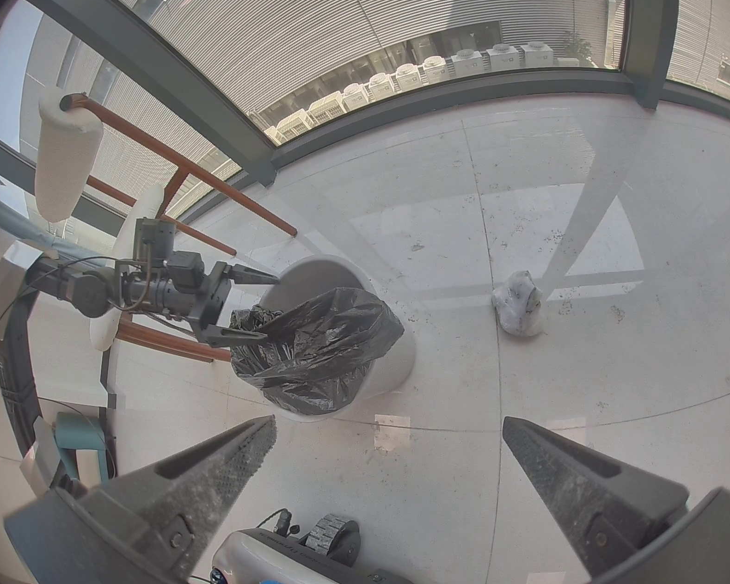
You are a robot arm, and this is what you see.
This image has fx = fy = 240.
Looking at this photo, what's the depth of pixel (252, 194)? -> 40.8 in
Please report how much more distance separates the camera from pixel (262, 507) than from pixel (279, 351). -> 7.8 in
Find the depth of pixel (233, 339). -> 10.9 in
Pixel (551, 155) and pixel (279, 351): distance? -> 29.0 in
How far apart, point to point, are pixel (243, 291) and pixel (262, 507)? -> 27.5 in
From where this photo was taken, how far away is pixel (338, 293)? -> 10.9 in
Say which is nearer to the lens: pixel (243, 291) or pixel (551, 155). -> Pixel (551, 155)
